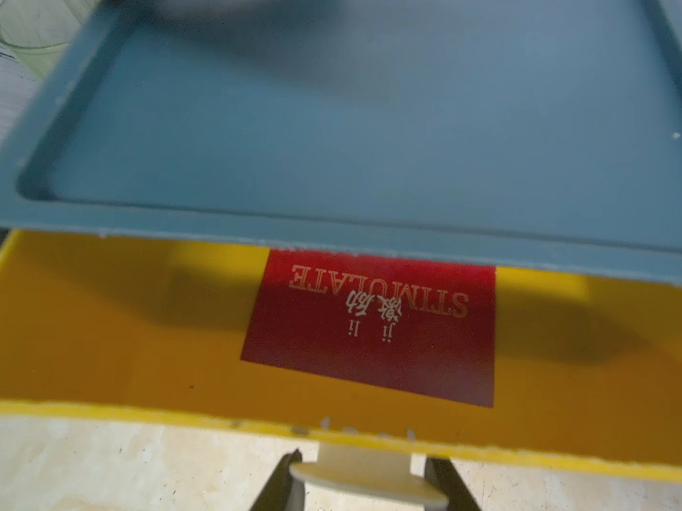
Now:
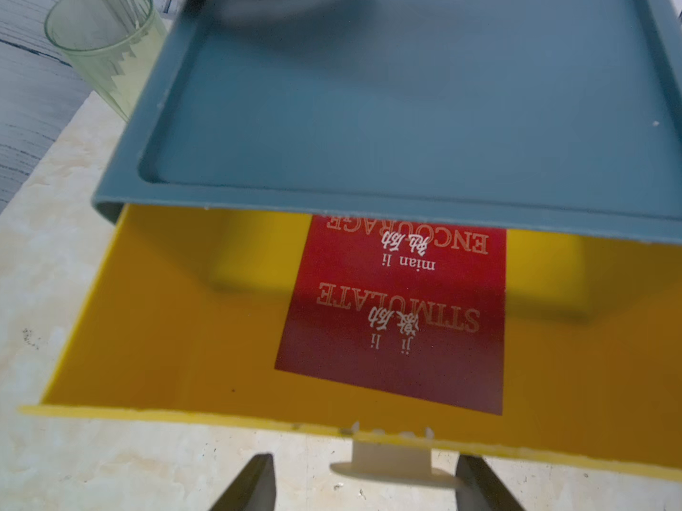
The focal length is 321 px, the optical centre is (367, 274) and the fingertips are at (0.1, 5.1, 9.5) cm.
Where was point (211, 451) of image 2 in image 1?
[169, 494]
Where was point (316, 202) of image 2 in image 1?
[250, 229]
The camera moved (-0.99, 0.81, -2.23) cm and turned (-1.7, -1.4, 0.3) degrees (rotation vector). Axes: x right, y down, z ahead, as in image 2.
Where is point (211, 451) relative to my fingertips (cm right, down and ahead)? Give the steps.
In image 1: (169, 494)
Lens distortion: small
Corrected for the turn = (169, 494) rotated by (1.7, 1.4, -0.3) degrees = (184, 478)
Disparity in x = 184 − 211 = -27 px
Pixels from centre = 184 − 367 = -183 px
Depth = (focal length × move right − pixels from centre × move ahead) ÷ disparity = (321 × (-0.99) − (-183) × (-2.23)) ÷ (-27) = (-317.79 − 408.09) ÷ (-27) = -725.88 ÷ (-27) = 26.9 cm
Right of the camera ≈ -13.2 cm
Down from the camera ≈ 13.8 cm
From the fingertips = (right, down, depth) − fingertips = (-13.2, 13.8, 26.9) − (0.1, 5.1, 9.5) = (-13.3, 8.7, 17.4) cm
Would the fingertips close on that exact spot? no
